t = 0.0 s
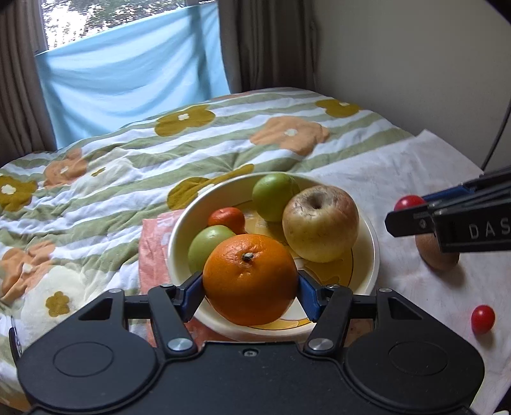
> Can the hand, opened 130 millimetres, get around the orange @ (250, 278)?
Yes
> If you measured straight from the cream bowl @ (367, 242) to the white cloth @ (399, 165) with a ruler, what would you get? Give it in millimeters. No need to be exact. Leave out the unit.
232
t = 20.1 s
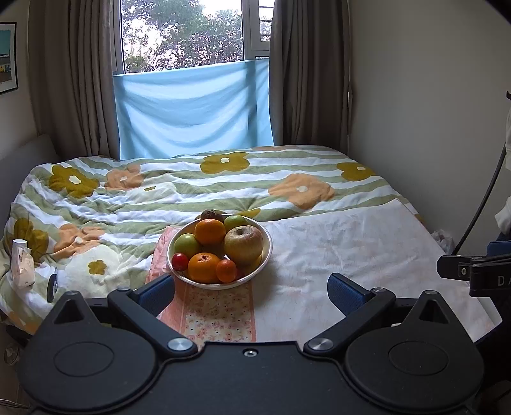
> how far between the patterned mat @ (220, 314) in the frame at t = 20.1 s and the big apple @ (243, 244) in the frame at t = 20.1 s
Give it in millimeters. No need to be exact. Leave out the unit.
126
